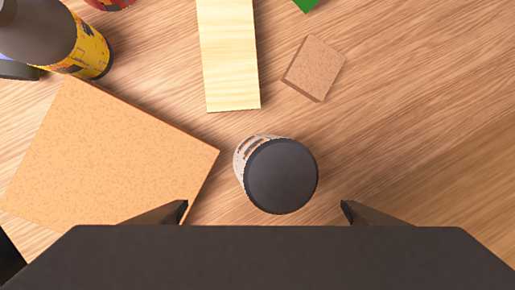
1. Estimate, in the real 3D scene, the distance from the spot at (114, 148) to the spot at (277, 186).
16.5 centimetres
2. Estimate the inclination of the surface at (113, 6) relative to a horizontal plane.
90°
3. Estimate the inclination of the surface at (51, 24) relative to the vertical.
27°
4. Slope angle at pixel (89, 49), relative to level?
90°
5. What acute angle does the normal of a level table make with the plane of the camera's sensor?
79°
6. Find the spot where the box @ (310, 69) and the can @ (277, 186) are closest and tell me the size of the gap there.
6.6 centimetres
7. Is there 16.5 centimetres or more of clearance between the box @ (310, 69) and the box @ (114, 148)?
No
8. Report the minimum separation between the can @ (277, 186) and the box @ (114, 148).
2.2 centimetres
